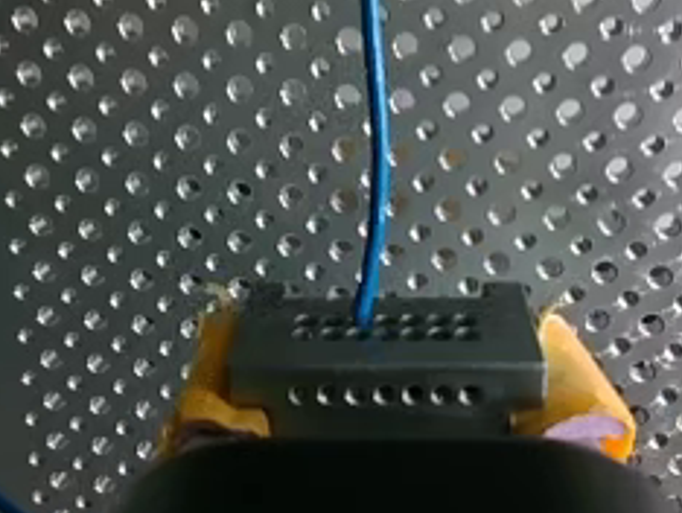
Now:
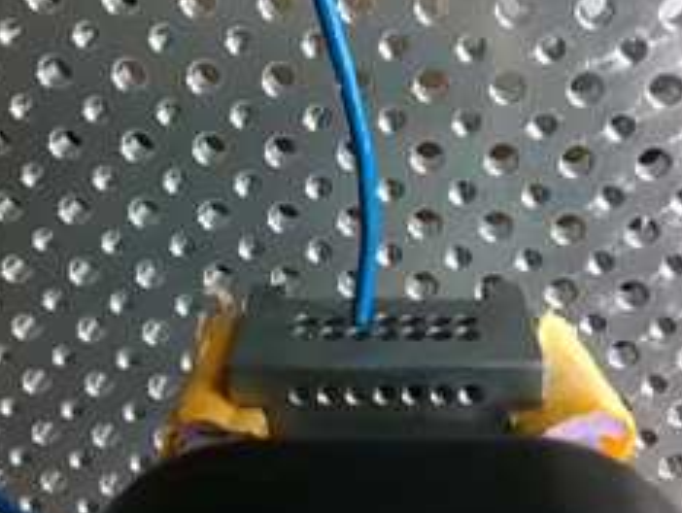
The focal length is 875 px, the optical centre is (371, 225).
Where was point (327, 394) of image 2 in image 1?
moved
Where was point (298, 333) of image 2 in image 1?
on the gripper
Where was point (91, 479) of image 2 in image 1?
out of view
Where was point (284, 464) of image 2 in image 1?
on the gripper
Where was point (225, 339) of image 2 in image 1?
on the gripper
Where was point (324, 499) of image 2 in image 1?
on the gripper
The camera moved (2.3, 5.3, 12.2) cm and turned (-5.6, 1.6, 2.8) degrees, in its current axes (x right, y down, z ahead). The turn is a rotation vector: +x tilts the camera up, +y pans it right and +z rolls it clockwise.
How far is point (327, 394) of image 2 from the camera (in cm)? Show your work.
In image 1: it moved, so can't triangulate
Depth by eye ≈ 11.8 cm
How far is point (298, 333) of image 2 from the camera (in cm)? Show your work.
In image 1: it moves with the camera, so can't triangulate
Depth by eye ≈ 12.2 cm
